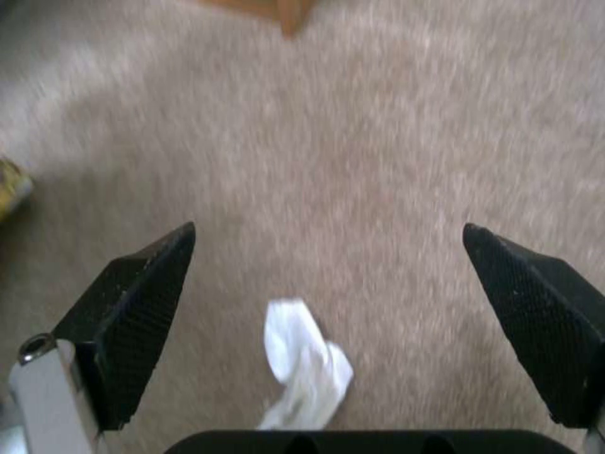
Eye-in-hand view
Q: The point at x=200, y=57 vs the point at x=341, y=355, which is nearer the lens?
A: point at x=341, y=355
Q: Tell me if the point at x=213, y=176 is nearer to the camera than 46 cm.
A: Yep.
Q: Which has the lower depth value, the point at x=287, y=21 or the point at x=442, y=156?
A: point at x=442, y=156
Q: From this vantage point, how far off is the point at x=552, y=246? (Unit: centimeters)
A: 20.9
Q: How far is it from the point at x=442, y=156 over to the point at x=287, y=21? (Unit: centimeters)
A: 18.2
Q: I'd like the distance from the camera to the point at x=452, y=234. (Unit: centimeters)
A: 22.1
